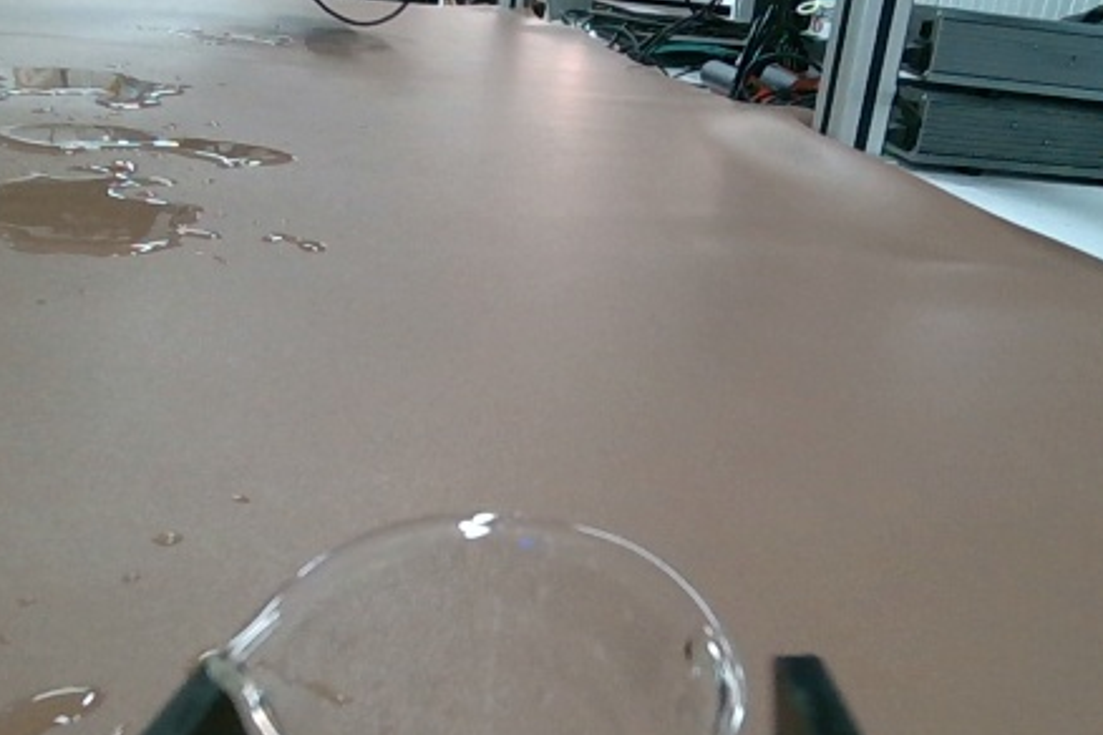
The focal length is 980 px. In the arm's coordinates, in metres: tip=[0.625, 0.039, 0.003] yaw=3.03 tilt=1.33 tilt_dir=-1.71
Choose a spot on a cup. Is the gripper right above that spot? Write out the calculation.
Cup: at (492, 701)
Going straight down, the gripper lands at: (515, 675)
Error right in the image ≈ -0.003 m
Error up in the image ≈ -0.005 m
Image right, in the arm's axes = (cos(yaw), sin(yaw)) = (cos(3.03), sin(3.03)) = (-0.994, 0.111)
Image up, in the arm's axes = (-sin(yaw), cos(yaw)) = (-0.111, -0.994)
Move = error right · image right + error up · image up = -0.003 · (-0.994, 0.111) + (-0.005) · (-0.111, -0.994) = (0.004, 0.005) m
Target = tip + move = (0.625, 0.039) + (0.004, 0.005) = (0.629, 0.044) m
Distance to move = √(0.004² + 0.005²) = 0.006 m
Lined up (within 0.02 m)? 0.006 < 0.02, so yes
